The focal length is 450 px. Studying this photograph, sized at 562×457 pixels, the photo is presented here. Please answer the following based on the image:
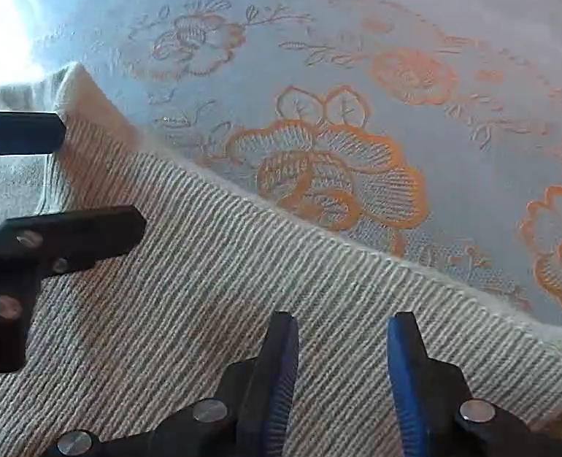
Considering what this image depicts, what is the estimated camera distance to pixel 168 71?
0.874ft

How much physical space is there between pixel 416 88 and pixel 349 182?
0.283ft

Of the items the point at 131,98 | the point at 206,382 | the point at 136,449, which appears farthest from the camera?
the point at 131,98

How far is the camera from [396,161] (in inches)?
8.67

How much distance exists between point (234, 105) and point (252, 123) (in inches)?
0.71

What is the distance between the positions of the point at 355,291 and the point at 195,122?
0.444ft

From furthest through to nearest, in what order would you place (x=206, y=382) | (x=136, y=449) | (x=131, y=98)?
1. (x=131, y=98)
2. (x=206, y=382)
3. (x=136, y=449)

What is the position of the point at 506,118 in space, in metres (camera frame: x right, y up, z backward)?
(0.133, 0.065, -0.238)

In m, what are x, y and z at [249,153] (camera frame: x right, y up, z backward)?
(-0.016, 0.038, -0.226)

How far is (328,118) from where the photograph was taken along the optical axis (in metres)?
0.238

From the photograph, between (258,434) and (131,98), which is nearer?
(258,434)

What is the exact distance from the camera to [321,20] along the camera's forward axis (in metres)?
0.297

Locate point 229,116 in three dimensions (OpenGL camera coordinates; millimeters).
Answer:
(-29, 61, -241)

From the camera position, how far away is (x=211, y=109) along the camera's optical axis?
24.5 cm

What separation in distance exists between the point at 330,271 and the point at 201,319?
54 millimetres

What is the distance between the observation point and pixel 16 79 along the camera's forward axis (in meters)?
0.277

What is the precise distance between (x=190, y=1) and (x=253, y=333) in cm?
27.7

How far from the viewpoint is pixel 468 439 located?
0.238 feet

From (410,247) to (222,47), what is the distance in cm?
18.3

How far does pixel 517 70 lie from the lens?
265 millimetres

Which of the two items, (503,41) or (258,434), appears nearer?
(258,434)

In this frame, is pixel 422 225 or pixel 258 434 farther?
pixel 422 225

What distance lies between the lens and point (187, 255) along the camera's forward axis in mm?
186
